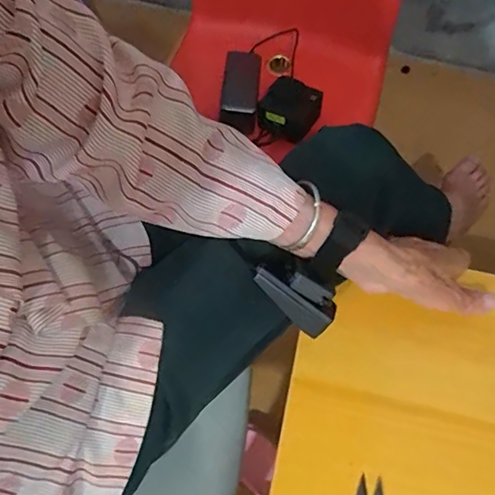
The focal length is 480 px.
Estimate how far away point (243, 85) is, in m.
0.71
